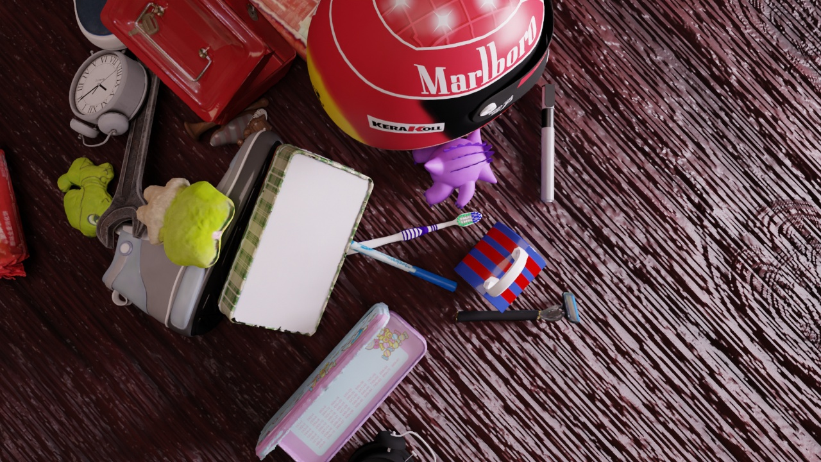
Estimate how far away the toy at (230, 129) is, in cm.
71.0
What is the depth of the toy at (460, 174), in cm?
69.2
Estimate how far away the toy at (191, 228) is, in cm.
62.6
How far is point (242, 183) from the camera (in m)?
0.65
